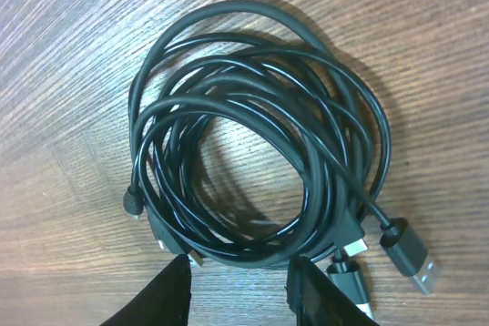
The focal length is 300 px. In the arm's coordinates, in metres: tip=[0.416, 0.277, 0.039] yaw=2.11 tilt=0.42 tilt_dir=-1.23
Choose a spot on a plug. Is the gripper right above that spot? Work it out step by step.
Plug: at (405, 249)
Spot straight below the gripper: (285, 204)
Error right in the picture ≈ 0.049 m
Error up in the picture ≈ 0.000 m
Picture right, in the arm's axes = (cos(yaw), sin(yaw)) = (cos(2.11), sin(2.11)) = (-0.513, 0.858)
Picture up, in the arm's axes = (-sin(yaw), cos(yaw)) = (-0.858, -0.513)
Move = error right × picture right + error up × picture up = 0.049 × (-0.513, 0.858) + 0.000 × (-0.858, -0.513) = (-0.025, 0.042) m
New position = tip + move = (0.416, 0.277) + (-0.025, 0.042) = (0.391, 0.319) m
Length of the move = √((-0.025)² + 0.042²) = 0.049 m
Lined up (within 0.02 m)? 0.049 ≥ 0.02, so no
